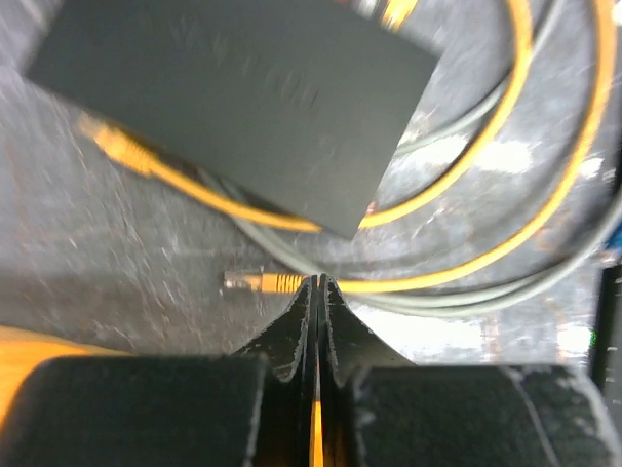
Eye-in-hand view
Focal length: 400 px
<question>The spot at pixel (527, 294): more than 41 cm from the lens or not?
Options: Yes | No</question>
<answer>No</answer>
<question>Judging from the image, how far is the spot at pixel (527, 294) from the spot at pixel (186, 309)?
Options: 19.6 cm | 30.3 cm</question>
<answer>19.6 cm</answer>
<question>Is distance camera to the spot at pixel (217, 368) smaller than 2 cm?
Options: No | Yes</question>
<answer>No</answer>
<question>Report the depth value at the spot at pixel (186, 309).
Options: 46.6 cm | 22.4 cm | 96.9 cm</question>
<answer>22.4 cm</answer>
